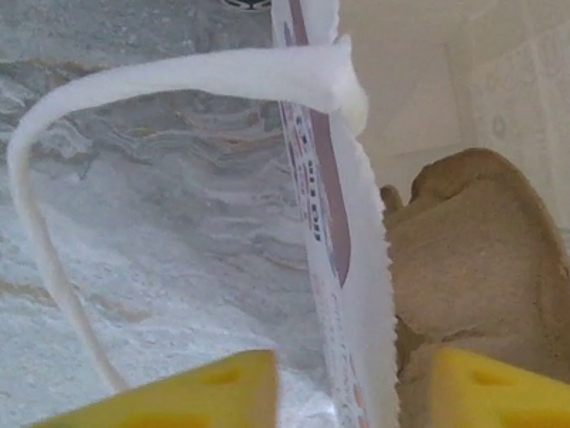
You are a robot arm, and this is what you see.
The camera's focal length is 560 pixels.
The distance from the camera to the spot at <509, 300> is 14.7 centimetres.
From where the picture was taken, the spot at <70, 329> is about 34.1 centimetres away.
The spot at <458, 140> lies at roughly 34.7 centimetres from the camera.
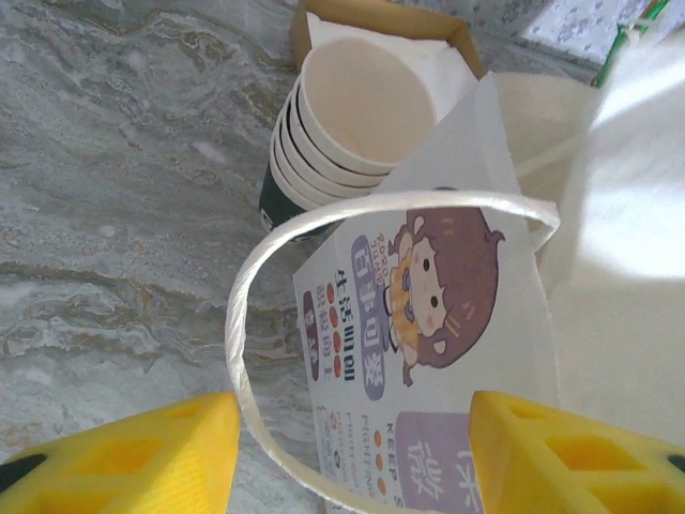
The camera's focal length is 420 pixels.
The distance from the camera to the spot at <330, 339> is 29.8 centimetres.
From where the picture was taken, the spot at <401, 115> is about 27.8 centimetres away.
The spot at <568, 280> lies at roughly 24.8 centimetres from the camera.
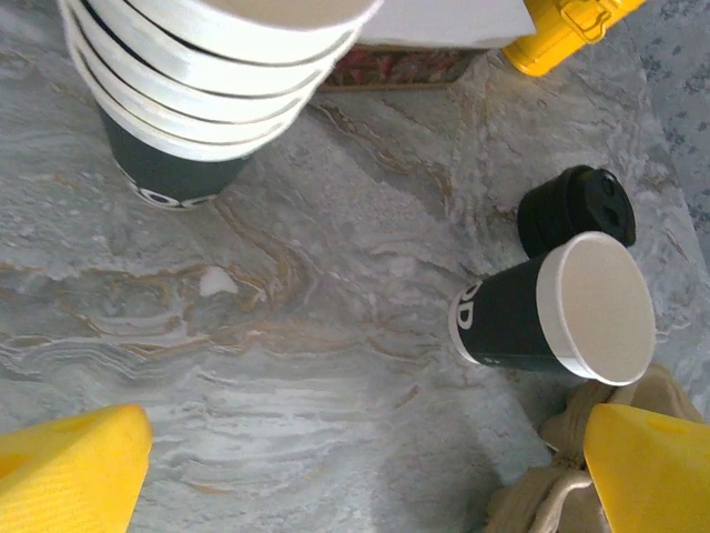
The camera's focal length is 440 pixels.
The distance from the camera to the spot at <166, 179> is 19.8 centimetres.
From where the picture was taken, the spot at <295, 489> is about 25.3 centimetres away.
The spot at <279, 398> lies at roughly 26.0 centimetres from the camera.
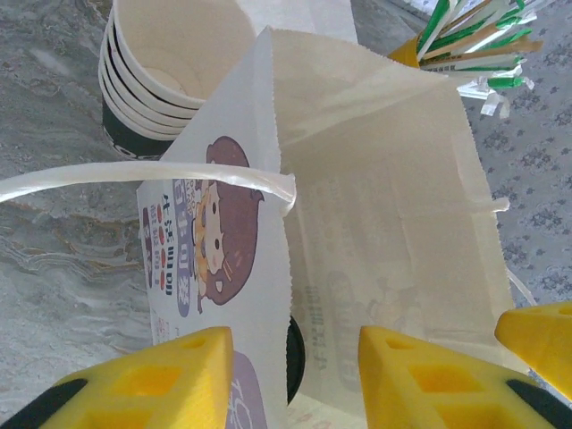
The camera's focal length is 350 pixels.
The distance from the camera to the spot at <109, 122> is 28.5 centimetres.
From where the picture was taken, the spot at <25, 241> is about 29.1 centimetres away.
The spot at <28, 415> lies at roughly 5.5 centimetres from the camera.
